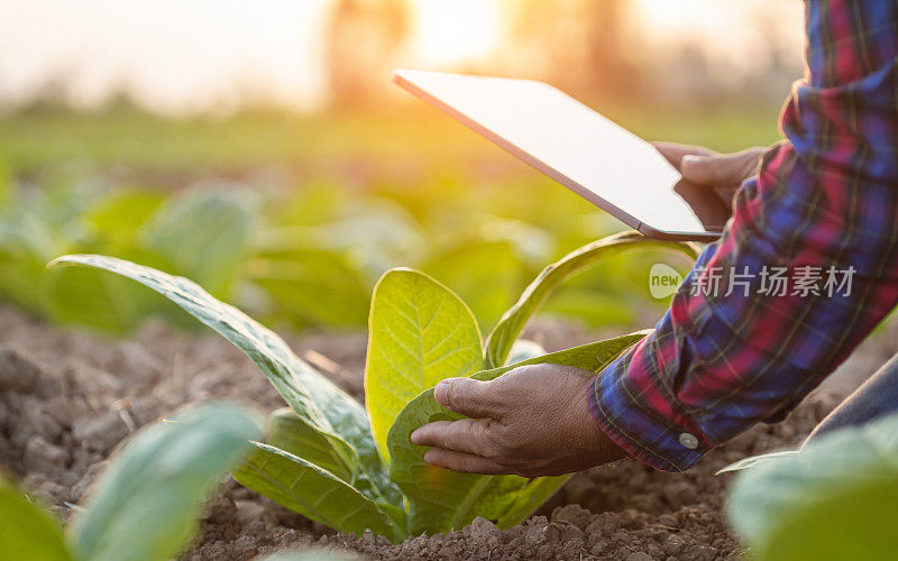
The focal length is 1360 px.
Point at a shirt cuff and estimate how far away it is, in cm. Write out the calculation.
Position in the image: (644, 414)
Opposite edges: (607, 366), (688, 468)
Apparent span = √((688 - 607)² + (468 - 366)²) = 130 px
Real span ≈ 10.5 cm
Distance from the camera = focal length × real span / apparent span = 1360 × 10.5 / 130 = 109.8 cm
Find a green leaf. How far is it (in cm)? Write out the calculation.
Position in the image: (273, 362)
Opposite edges: (71, 255), (397, 494)
Apparent span = √((397 - 71)² + (494 - 255)²) = 404 px
Real span ≈ 37.1 cm
Distance from the camera = focal length × real span / apparent span = 1360 × 37.1 / 404 = 124.9 cm
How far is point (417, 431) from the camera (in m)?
1.18
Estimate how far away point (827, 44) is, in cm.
97.3
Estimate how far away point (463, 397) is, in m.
1.14
